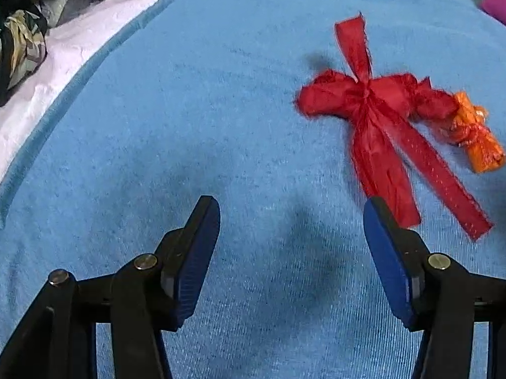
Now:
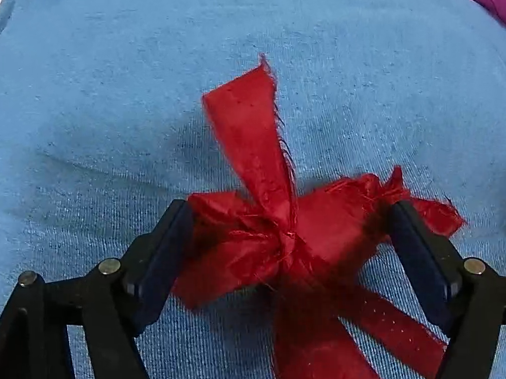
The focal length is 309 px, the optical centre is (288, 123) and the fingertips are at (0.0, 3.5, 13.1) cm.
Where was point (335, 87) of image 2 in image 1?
[402, 58]
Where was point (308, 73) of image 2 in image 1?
[388, 49]
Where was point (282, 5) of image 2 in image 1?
[376, 14]
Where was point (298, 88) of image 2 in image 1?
[381, 54]
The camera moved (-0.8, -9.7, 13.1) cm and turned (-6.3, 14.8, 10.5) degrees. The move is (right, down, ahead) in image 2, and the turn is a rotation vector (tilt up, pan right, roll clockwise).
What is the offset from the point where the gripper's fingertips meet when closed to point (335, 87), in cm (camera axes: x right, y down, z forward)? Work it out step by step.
In image 1: (402, 58)
Lens distortion: too large to triangulate
Depth by eye ≈ 19.1 cm
Right of the camera = (x - centre x) × depth / focal length = (335 - 288) × 19.1 / 309 = 2.9 cm
Down from the camera = (y - centre y) × depth / focal length = (87 - 123) × 19.1 / 309 = -2.2 cm
From the fingertips = (right, down, depth) - fingertips = (2.9, -2.2, 19.1) - (0.0, 3.5, 13.1) = (2.9, -5.7, 6.0) cm
Between the fingers? no
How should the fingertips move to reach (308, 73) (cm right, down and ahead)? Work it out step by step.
In image 1: (388, 49)
Lens distortion: too large to triangulate
Depth by eye ≈ 19.7 cm
Right of the camera = (x - centre x) × depth / focal length = (308 - 288) × 19.7 / 309 = 1.3 cm
Down from the camera = (y - centre y) × depth / focal length = (73 - 123) × 19.7 / 309 = -3.2 cm
From the fingertips = (right, down, depth) - fingertips = (1.3, -3.2, 19.7) - (0.0, 3.5, 13.1) = (1.3, -6.7, 6.6) cm
Between the fingers? no
